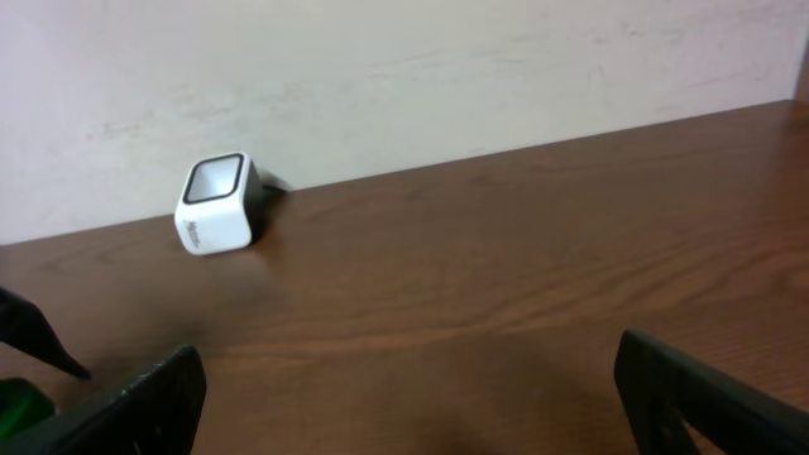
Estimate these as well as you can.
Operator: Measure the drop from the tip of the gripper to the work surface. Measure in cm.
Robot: 16.2
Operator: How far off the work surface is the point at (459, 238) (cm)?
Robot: 0.0
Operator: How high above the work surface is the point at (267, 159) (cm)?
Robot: 5.5
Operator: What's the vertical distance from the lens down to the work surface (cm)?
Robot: 23.9
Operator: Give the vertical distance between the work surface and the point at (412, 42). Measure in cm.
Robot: 16.8
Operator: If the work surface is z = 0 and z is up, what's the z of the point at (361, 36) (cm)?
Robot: 18.8
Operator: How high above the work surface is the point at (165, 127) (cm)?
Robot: 12.8
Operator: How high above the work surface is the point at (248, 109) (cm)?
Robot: 13.0
